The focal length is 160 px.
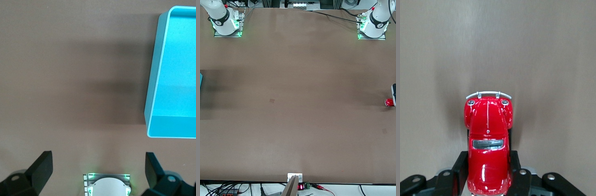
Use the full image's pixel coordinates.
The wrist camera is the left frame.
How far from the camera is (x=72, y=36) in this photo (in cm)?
42.5

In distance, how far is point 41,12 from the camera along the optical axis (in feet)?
1.332

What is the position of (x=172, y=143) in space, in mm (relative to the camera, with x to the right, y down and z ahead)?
(274, 167, 561)

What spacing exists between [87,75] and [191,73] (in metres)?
0.308

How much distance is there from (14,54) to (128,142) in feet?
1.515

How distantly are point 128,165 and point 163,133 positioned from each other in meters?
0.263

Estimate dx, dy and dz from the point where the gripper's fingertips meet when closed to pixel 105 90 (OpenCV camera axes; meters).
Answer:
(0.020, -0.084, 0.323)

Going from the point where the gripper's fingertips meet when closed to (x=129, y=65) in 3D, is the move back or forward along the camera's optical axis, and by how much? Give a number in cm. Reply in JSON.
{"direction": "forward", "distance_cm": 28.2}

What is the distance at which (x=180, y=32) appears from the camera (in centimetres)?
39.6

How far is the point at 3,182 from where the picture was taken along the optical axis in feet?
0.354

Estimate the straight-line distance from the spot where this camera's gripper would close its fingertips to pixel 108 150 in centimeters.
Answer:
45.8

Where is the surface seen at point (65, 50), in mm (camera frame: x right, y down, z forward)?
(-88, -132, 443)

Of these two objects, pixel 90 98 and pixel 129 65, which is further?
pixel 90 98

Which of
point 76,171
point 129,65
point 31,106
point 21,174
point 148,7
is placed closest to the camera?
point 21,174

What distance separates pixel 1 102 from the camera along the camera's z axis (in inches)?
20.99

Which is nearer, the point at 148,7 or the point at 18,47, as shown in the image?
the point at 148,7

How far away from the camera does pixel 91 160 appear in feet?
2.057

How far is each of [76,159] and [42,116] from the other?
22.2cm

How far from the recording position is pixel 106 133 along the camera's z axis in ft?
1.841

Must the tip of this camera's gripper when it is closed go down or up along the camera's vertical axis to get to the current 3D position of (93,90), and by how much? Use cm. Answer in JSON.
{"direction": "up", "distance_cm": 8.4}

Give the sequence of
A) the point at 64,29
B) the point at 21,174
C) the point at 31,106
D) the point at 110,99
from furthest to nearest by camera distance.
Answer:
the point at 31,106
the point at 110,99
the point at 64,29
the point at 21,174

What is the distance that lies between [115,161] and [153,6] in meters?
0.539

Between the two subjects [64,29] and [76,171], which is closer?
[64,29]

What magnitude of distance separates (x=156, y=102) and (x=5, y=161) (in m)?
0.628

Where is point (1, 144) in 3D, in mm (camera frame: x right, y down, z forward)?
(-363, 176, 619)

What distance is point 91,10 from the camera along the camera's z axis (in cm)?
39.4

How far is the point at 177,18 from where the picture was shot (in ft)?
1.255
